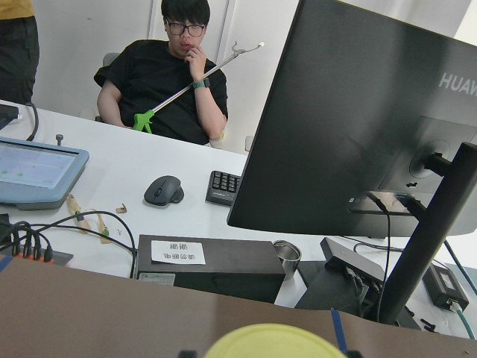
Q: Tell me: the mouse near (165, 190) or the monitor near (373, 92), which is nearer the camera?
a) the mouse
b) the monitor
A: b
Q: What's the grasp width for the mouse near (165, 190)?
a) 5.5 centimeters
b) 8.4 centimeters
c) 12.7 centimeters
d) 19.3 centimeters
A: b
